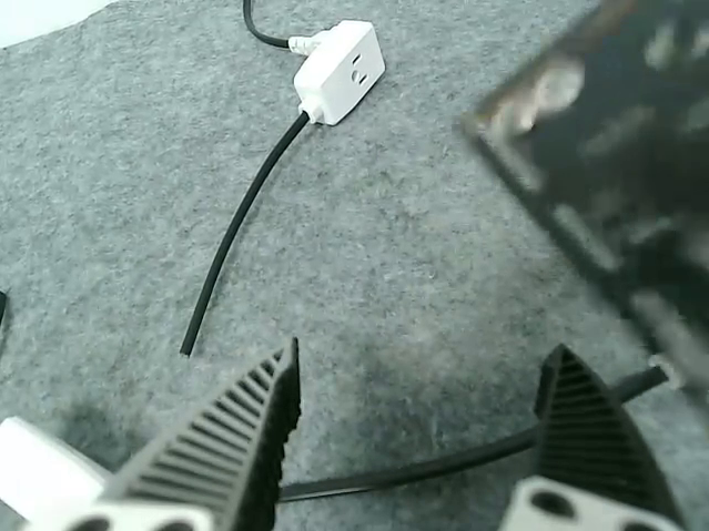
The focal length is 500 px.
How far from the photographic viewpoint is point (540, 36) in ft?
0.90

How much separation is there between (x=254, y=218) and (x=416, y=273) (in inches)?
3.37

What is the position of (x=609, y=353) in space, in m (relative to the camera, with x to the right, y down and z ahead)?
(0.089, 0.031, 0.176)

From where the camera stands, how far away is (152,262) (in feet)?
0.78

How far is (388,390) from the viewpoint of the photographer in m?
0.18

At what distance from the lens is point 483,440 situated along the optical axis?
0.17 metres

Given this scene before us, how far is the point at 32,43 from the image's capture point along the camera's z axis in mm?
381

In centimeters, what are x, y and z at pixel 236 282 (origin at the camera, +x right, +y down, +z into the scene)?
(-5.2, 0.7, 22.3)

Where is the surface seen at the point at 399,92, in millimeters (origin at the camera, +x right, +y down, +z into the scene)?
(25, -94, 272)

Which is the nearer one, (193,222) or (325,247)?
(325,247)

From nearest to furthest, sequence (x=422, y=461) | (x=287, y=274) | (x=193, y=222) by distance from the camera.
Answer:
(x=422, y=461), (x=287, y=274), (x=193, y=222)

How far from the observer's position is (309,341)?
20.0 cm

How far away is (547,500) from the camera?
7.6cm

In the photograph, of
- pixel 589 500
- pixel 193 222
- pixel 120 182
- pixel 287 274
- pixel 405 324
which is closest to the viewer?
pixel 589 500

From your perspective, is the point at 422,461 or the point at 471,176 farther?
the point at 471,176

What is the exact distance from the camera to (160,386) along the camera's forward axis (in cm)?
20.2

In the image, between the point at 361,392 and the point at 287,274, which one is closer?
the point at 361,392

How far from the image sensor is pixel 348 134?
26.2 centimetres

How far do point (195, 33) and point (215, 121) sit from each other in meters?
0.10

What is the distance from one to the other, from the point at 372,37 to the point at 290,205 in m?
0.10

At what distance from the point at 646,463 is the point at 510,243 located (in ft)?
0.43

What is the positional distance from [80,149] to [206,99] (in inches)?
3.16

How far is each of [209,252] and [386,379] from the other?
0.349 feet
